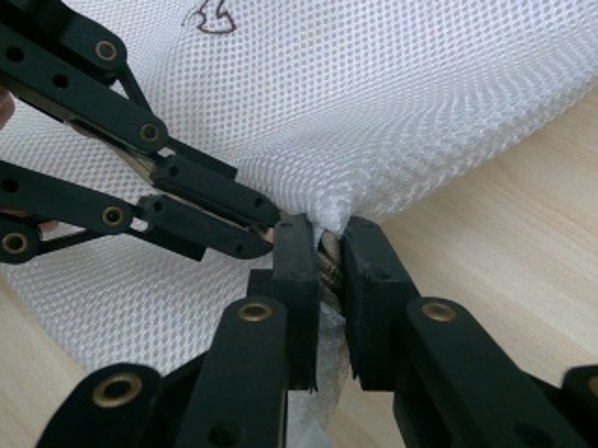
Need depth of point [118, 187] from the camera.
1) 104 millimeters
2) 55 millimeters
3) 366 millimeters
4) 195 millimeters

4

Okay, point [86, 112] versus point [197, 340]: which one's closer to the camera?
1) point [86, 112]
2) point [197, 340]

1

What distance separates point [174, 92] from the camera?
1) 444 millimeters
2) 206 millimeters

2

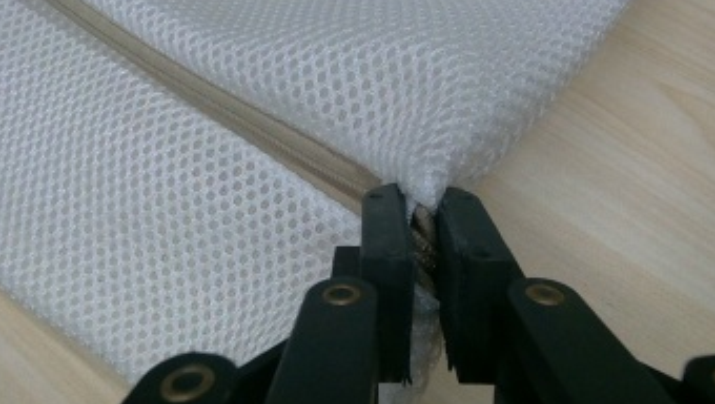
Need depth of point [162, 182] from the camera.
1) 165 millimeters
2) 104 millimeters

1

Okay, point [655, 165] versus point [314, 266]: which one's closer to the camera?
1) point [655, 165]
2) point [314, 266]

2

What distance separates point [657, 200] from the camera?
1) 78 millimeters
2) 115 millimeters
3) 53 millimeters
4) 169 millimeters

4

